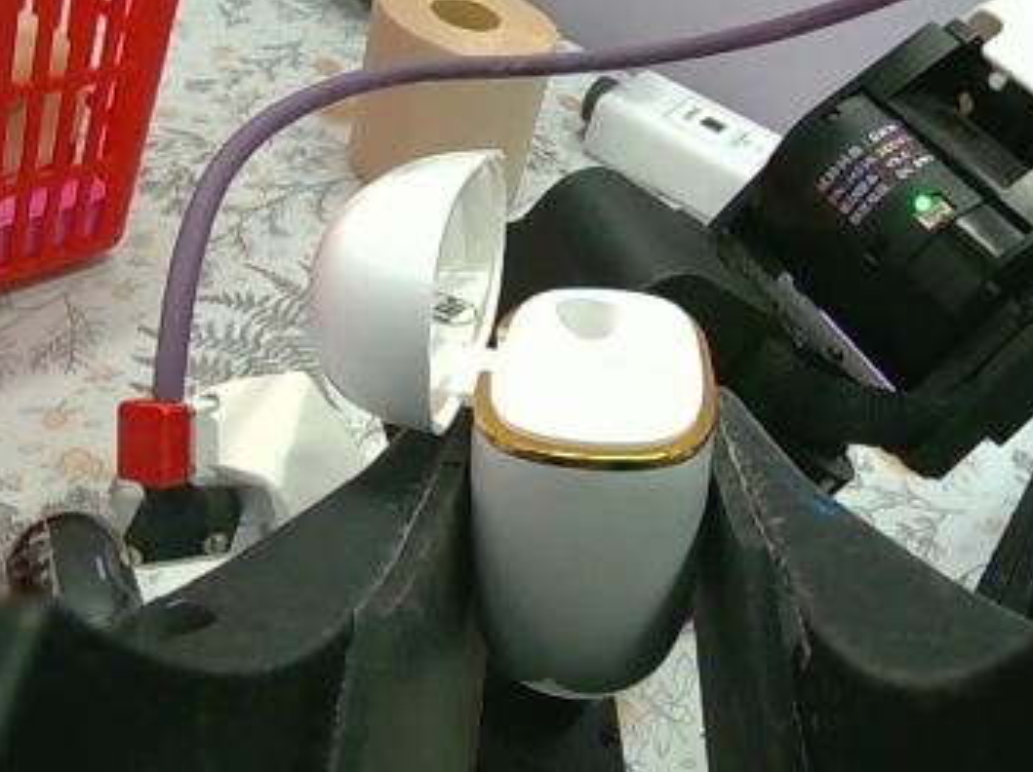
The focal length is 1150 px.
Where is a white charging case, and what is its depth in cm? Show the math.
Pixel: (589, 396)
Endpoints: (403, 167), (678, 630)
Size in pixels = √((678 - 403)² + (630 - 167)²) = 539 px
True size ≈ 5.4 cm
Distance from the camera = focal length × true size / size in pixels = 1150 × 5.4 / 539 = 11.5 cm
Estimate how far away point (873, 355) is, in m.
0.26
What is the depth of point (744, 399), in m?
0.24
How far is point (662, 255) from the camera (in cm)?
21.3
